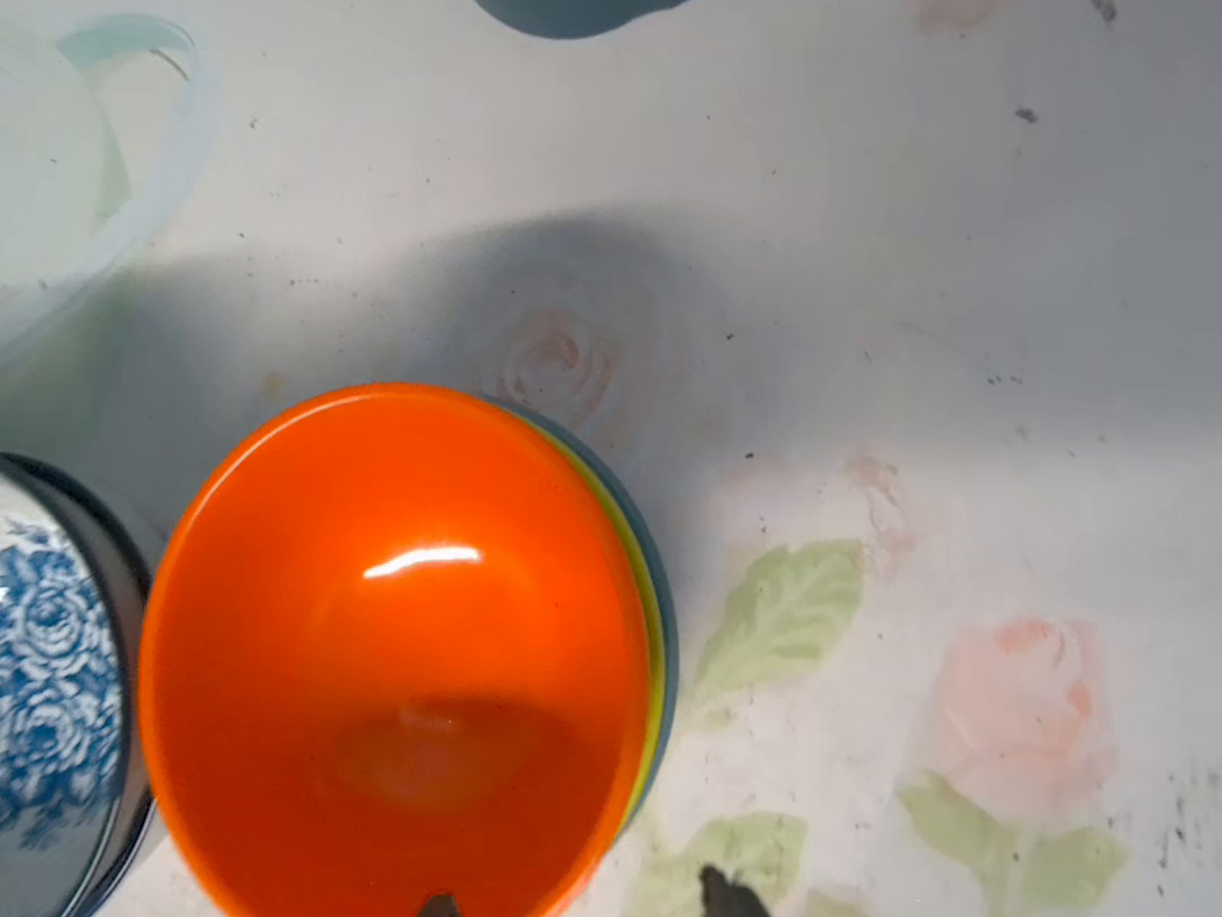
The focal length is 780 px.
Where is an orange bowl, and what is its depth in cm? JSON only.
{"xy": [396, 671], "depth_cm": 19.5}
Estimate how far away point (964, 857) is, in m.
0.200
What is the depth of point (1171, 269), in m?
0.197
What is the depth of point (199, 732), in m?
0.170
